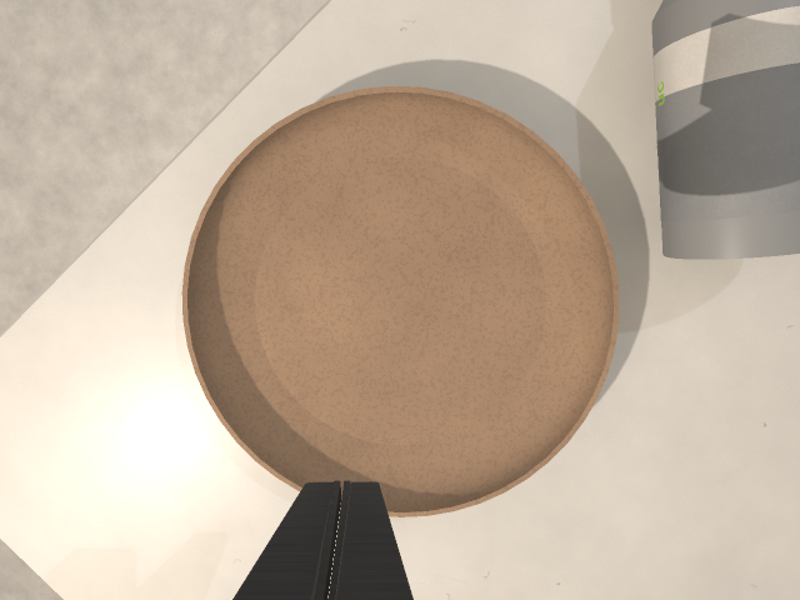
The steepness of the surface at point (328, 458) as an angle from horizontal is 29°.
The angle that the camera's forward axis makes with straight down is 10°.
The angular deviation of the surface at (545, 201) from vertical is 61°.
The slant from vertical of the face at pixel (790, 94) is 87°.
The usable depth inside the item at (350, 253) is 2 cm.
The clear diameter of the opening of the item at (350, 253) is 19 cm.
